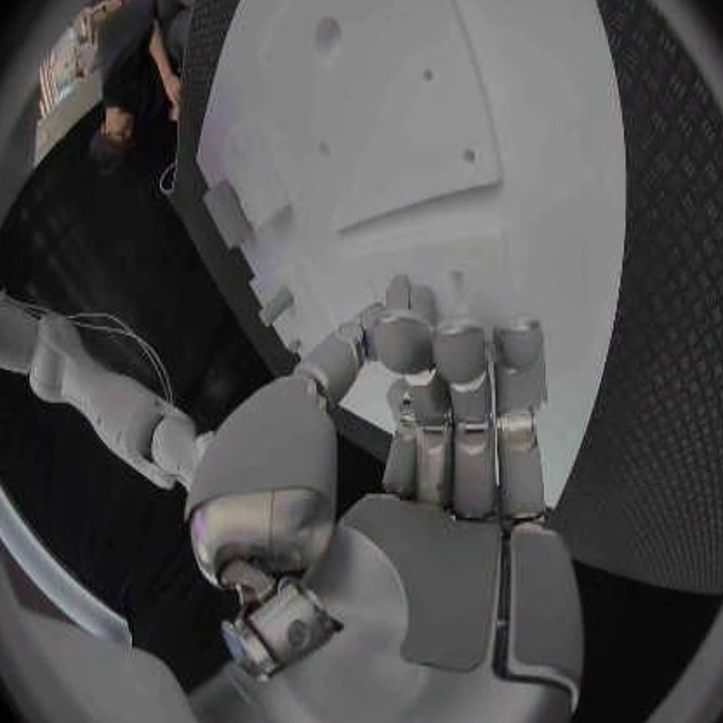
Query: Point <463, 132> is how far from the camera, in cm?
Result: about 7.0 centimeters
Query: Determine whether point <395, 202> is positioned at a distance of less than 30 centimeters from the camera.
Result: yes
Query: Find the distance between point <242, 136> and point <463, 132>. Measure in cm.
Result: about 16.0 centimeters
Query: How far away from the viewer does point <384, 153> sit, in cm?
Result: about 9.6 centimeters
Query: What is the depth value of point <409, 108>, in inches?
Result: about 3.0 inches
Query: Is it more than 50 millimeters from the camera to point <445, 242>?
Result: yes
